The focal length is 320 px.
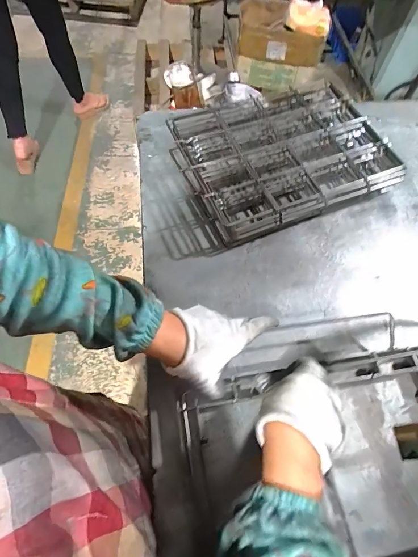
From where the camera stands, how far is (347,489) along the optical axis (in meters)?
0.354

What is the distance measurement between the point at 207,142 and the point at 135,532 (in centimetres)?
49.7

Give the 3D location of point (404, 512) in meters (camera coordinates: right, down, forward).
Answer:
(0.210, 0.251, 0.342)

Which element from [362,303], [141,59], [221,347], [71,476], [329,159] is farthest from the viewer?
[141,59]

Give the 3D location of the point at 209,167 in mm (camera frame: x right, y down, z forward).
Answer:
(0, -170, 490)

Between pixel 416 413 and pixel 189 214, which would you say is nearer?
pixel 416 413

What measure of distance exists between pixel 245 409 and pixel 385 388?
0.183m

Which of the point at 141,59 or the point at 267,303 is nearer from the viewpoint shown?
the point at 267,303

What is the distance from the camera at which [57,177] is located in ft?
5.612

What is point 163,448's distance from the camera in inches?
14.38

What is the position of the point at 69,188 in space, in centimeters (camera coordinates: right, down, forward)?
(-75.7, -49.2, 173.4)

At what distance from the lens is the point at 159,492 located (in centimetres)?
33.9

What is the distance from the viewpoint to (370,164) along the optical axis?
0.555 meters

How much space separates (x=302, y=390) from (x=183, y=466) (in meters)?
0.163

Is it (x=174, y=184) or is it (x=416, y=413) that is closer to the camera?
(x=416, y=413)

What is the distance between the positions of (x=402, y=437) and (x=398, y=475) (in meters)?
0.042

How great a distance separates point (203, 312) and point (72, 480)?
0.200m

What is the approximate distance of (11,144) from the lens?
1.659 meters

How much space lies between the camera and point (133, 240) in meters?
1.540

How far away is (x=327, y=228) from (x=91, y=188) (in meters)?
1.465

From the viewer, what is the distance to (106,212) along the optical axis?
1603mm

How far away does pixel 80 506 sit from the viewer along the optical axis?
196 millimetres

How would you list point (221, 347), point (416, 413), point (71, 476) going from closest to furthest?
point (71, 476)
point (221, 347)
point (416, 413)
